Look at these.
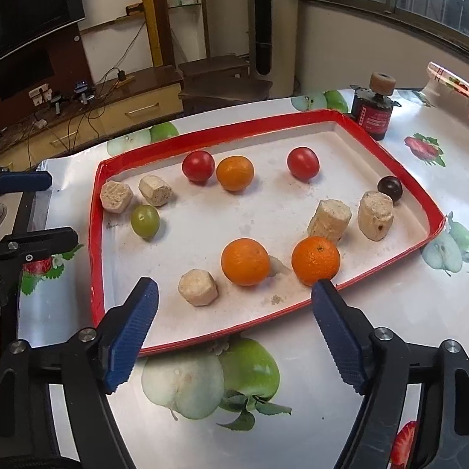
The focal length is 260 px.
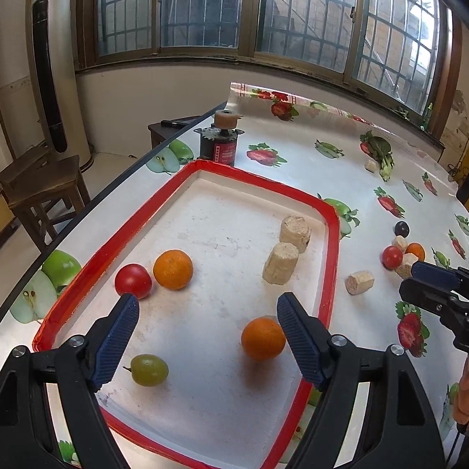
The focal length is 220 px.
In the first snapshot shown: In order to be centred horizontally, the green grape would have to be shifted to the right.
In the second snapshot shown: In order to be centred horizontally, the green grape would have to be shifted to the right.
